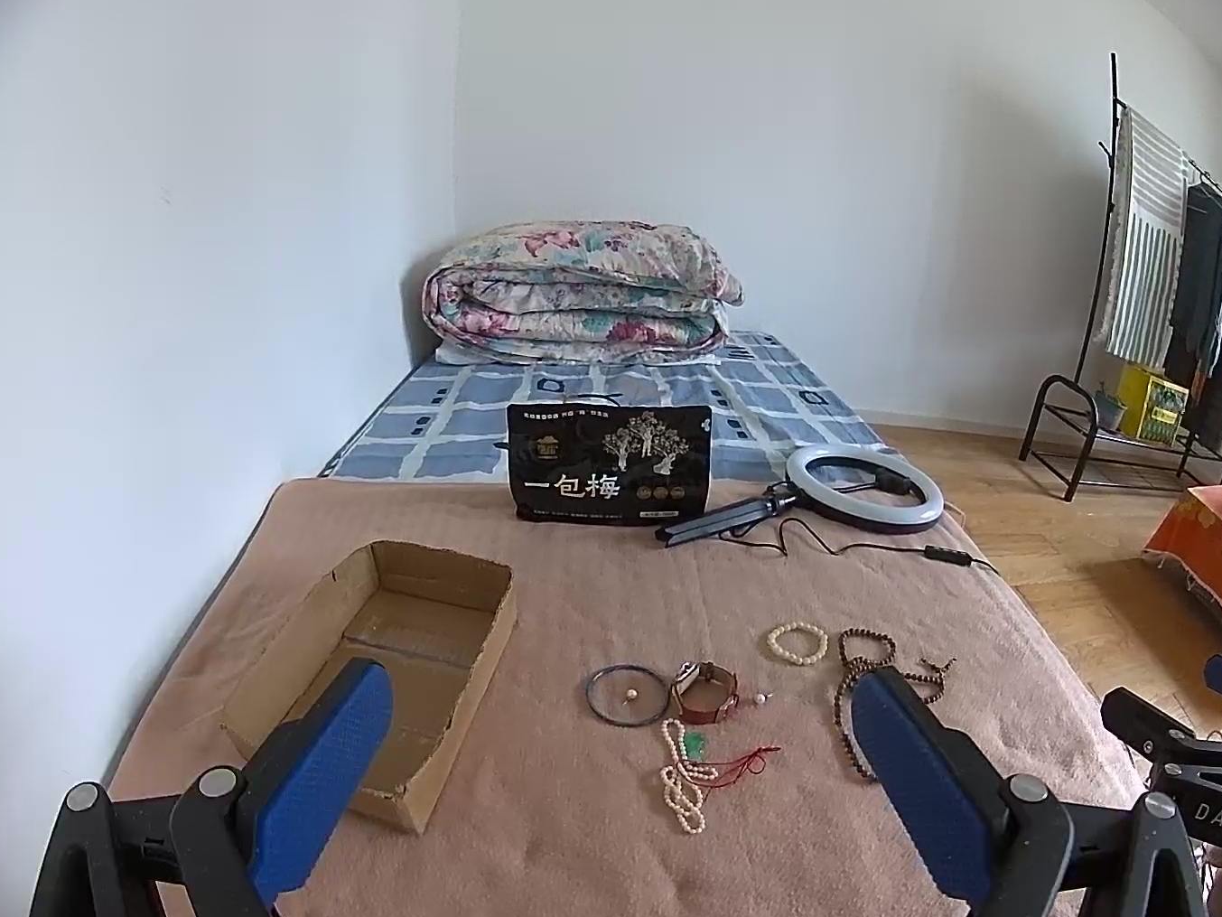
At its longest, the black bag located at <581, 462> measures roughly 9 inches.
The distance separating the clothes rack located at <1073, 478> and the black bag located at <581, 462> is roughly 72 inches.
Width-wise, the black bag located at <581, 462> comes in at 6 inches.
